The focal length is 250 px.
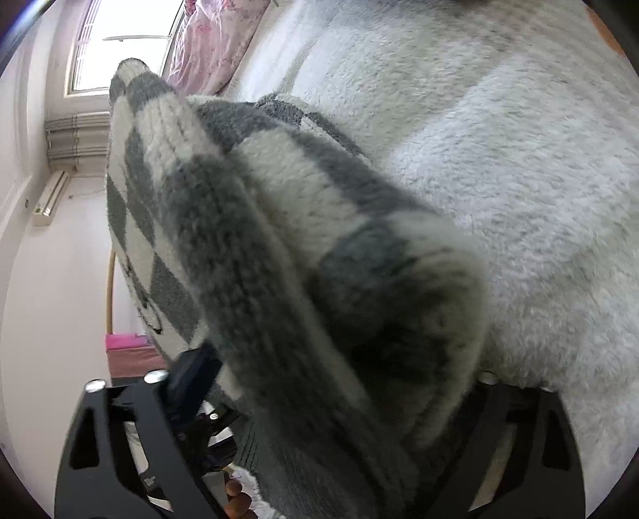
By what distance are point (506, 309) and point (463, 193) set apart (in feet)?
0.188

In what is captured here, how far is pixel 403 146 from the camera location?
126 mm

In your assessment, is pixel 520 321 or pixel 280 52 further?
pixel 280 52

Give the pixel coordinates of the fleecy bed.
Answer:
(519, 140)

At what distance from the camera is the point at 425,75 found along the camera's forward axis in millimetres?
104

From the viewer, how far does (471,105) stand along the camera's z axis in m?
0.087

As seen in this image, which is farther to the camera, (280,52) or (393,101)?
(280,52)

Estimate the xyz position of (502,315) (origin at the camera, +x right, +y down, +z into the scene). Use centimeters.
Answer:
(8.0, 2.5, 8.6)

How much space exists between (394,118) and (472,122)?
52 mm

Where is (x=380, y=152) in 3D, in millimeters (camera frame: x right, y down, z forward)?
(37, -67, 140)

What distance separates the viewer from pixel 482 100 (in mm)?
81

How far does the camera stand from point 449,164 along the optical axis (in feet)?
0.342

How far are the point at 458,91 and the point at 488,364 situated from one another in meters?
0.137

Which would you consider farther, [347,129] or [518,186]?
[347,129]

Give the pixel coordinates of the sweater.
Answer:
(288,256)

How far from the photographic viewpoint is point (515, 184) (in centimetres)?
7.8

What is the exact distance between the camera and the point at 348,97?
0.159 m

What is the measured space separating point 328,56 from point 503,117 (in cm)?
18.1

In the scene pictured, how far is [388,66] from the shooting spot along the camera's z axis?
124mm
